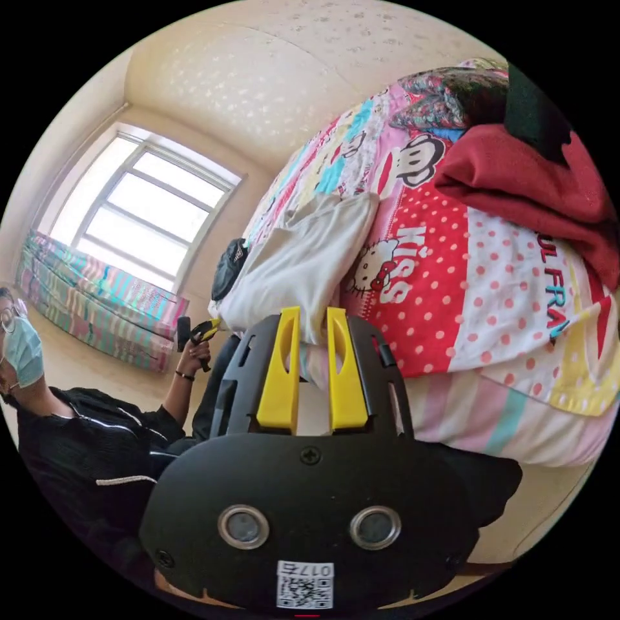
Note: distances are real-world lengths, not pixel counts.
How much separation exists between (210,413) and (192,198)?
85.19 inches

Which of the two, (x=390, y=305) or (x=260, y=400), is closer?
(x=260, y=400)

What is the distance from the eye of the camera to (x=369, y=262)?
0.770 ft

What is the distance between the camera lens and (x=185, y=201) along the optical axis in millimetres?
1477

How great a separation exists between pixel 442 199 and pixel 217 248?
73.00 inches

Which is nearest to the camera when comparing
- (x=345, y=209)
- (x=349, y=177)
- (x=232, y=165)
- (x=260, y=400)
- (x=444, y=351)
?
(x=260, y=400)

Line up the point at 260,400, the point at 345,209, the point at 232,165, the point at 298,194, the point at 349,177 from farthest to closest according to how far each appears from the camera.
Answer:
the point at 232,165 > the point at 298,194 > the point at 349,177 > the point at 345,209 > the point at 260,400

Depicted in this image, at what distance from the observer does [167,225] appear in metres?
1.41

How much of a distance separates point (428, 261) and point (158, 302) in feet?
5.89

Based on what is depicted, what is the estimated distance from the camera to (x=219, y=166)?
1.45 metres

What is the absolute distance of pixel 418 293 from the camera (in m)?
0.17

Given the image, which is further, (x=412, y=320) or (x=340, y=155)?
(x=340, y=155)

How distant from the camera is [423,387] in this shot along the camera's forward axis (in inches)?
5.54

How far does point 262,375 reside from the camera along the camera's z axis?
74 mm

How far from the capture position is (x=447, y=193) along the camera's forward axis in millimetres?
133

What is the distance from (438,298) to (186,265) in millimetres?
1928

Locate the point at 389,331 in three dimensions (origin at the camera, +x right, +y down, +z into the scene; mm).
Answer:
(84, 15, 178)

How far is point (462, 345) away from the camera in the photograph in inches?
4.54

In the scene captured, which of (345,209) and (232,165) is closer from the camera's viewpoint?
(345,209)

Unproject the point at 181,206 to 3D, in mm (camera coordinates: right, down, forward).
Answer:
(-1409, -1212, 1459)

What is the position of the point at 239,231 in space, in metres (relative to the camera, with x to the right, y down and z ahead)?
(-0.721, -0.886, 1.674)

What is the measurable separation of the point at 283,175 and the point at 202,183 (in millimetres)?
1199

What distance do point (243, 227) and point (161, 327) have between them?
49.63 inches
